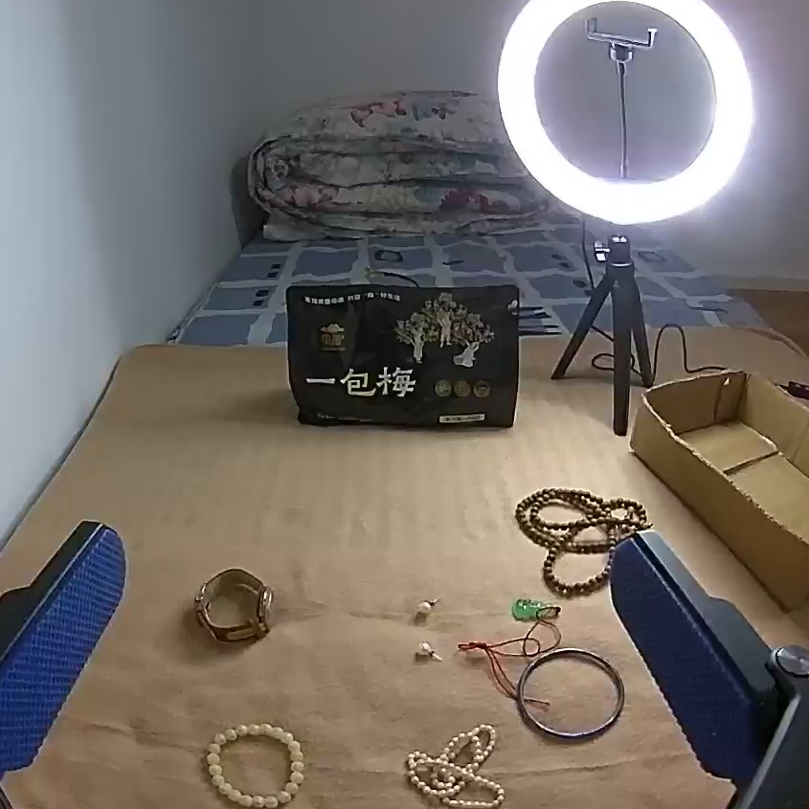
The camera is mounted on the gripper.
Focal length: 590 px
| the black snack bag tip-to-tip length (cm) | 23.6 |
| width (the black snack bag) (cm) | 14.4 |
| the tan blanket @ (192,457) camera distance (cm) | 58.0 |
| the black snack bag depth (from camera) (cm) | 60.4 |
